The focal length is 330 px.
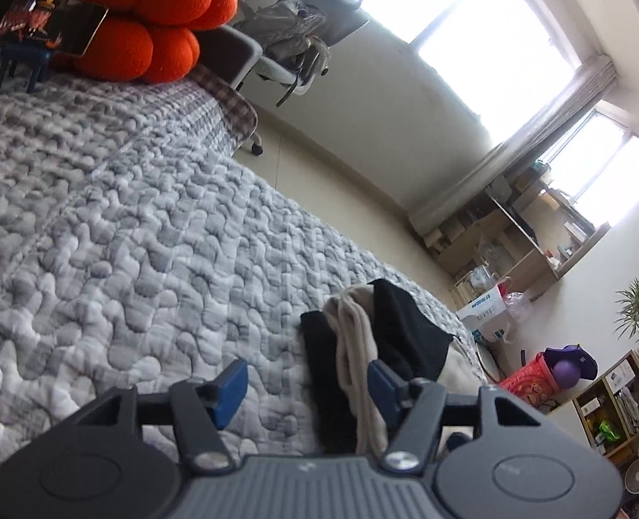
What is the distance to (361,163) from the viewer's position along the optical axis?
2.352 metres

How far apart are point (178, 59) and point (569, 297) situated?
2.244m

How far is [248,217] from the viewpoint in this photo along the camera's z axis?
30.6cm

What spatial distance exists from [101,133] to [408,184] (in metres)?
2.431

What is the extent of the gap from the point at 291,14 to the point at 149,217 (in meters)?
1.511

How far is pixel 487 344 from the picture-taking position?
1.828 m

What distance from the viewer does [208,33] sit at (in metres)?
0.555

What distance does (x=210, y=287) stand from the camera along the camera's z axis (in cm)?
21.1

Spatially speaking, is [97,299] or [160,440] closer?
[160,440]

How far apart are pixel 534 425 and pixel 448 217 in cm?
257.9

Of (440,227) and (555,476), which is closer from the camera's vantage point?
(555,476)

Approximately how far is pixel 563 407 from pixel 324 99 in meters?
2.345

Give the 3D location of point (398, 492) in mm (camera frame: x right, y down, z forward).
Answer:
(15, 43, 48)

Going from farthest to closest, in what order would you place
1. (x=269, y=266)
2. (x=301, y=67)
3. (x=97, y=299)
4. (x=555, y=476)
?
(x=301, y=67) → (x=269, y=266) → (x=97, y=299) → (x=555, y=476)

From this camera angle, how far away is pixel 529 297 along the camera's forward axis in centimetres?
186.3

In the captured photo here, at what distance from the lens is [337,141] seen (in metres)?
2.244

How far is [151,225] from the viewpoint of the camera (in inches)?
8.27

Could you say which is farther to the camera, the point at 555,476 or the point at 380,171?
the point at 380,171

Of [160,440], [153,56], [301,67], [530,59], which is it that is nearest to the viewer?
[160,440]

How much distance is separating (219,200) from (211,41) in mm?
534

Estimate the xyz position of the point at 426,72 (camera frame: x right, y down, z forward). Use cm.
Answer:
(76.9, -135.3, 196.4)

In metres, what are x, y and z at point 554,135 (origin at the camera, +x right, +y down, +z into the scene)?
(1.980, -1.098, 2.057)

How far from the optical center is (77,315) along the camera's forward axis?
0.425 feet
